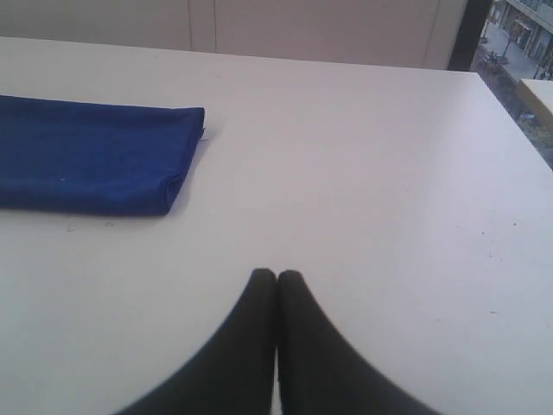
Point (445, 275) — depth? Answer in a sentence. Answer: The depth is 13.3 in.
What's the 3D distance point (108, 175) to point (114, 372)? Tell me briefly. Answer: About 7.9 in apart.
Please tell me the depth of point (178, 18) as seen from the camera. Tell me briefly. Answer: Depth: 36.4 in.
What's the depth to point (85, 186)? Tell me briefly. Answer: Depth: 15.1 in.
